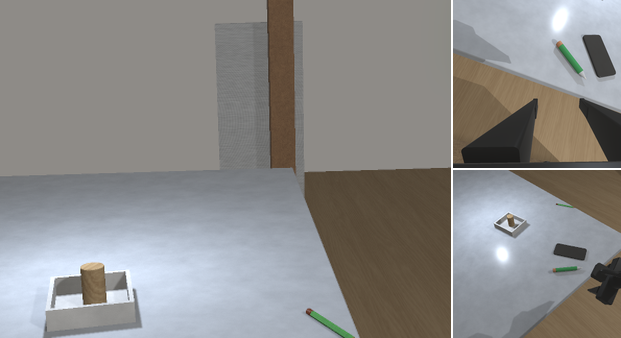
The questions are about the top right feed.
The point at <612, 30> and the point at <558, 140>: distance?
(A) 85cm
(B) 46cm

(A) 85cm

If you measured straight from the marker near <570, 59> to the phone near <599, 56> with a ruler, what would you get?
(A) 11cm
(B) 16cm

(A) 11cm

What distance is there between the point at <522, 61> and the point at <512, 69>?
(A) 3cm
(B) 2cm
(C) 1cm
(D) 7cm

(A) 3cm

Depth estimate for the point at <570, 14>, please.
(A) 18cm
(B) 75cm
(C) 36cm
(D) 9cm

(C) 36cm

